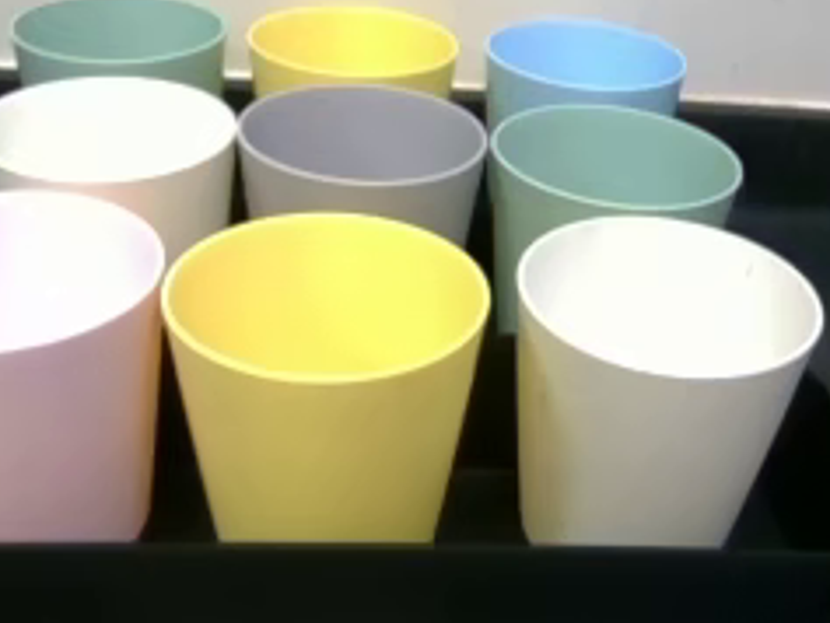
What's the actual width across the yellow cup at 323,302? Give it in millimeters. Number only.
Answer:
64
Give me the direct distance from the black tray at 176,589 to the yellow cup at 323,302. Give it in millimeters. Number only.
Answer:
81
